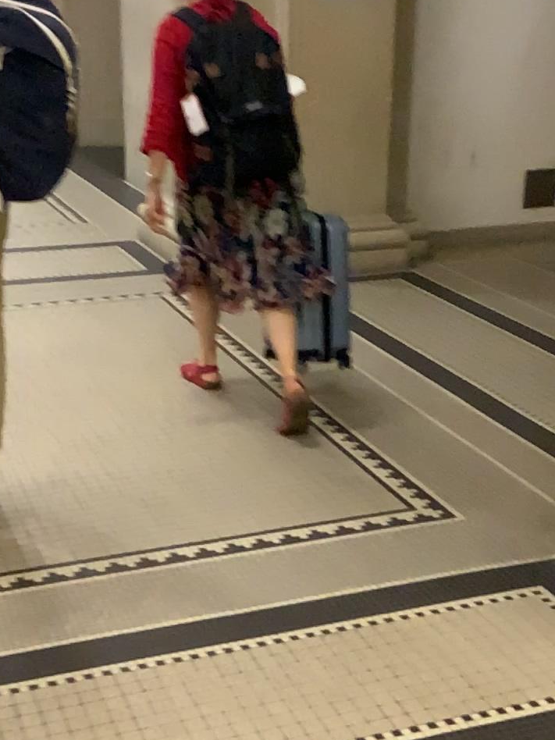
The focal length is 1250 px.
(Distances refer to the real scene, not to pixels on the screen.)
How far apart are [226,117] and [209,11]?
337 millimetres

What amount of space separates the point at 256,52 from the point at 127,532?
5.05 feet

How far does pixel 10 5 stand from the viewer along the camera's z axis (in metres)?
2.96

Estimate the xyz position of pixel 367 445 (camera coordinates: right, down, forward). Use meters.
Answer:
(0.29, 0.24, 4.00)

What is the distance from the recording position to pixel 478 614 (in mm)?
2975

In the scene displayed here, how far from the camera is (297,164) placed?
450cm

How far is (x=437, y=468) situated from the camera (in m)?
3.82

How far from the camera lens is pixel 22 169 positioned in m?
3.10

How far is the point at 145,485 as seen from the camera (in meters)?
3.65

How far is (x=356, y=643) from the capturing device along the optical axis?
2.84 metres

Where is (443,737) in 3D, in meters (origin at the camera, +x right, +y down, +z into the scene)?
(0.33, 0.74, 2.48)

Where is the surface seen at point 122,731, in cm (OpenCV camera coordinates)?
(-31, 73, 249)

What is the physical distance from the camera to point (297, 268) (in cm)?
410

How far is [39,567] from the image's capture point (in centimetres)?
316
